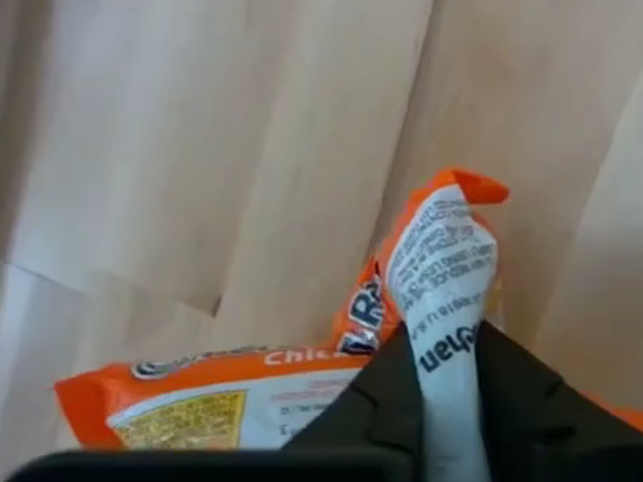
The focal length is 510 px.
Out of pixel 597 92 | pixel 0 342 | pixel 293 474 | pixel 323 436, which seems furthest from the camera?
pixel 0 342

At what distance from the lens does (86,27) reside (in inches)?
6.17

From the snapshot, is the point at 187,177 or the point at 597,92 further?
the point at 187,177

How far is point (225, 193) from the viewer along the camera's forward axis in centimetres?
15.0

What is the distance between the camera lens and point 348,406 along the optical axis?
2.65 inches

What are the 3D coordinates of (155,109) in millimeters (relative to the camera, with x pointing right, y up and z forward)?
(-47, 37, 153)

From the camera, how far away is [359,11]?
13.3 cm

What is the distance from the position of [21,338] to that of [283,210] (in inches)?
3.91

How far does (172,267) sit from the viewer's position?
0.16 meters

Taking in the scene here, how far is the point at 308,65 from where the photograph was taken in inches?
5.45

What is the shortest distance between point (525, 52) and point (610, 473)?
11.1 cm

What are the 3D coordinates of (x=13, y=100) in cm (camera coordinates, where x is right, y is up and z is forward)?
(-9.2, 4.2, 16.7)

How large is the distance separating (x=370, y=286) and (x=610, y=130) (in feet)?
0.23

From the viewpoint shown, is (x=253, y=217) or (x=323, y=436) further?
(x=253, y=217)

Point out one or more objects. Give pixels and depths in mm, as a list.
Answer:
- orange ramen noodle packet [414,302]: 87 mm

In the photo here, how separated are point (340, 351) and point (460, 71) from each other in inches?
2.97

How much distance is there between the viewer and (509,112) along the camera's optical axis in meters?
0.12

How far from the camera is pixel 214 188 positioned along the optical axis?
0.494 ft
